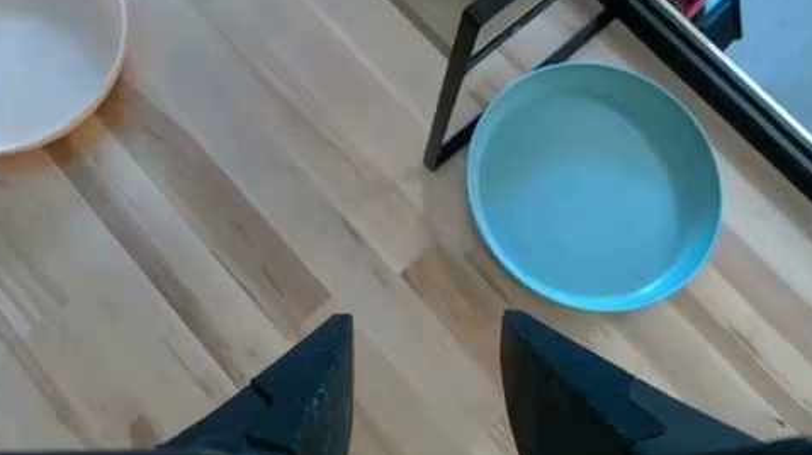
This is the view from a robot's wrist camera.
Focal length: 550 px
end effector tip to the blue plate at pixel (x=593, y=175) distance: 34.6 cm
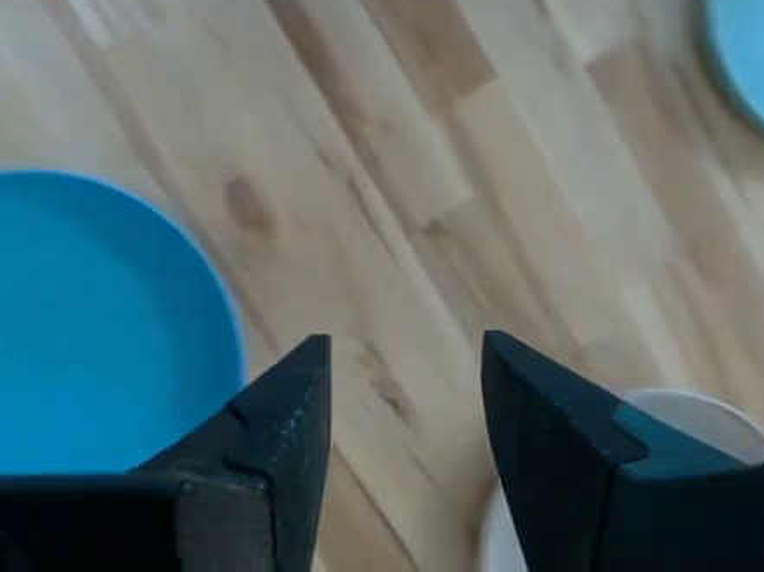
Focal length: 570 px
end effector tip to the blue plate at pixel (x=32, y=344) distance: 25.9 cm
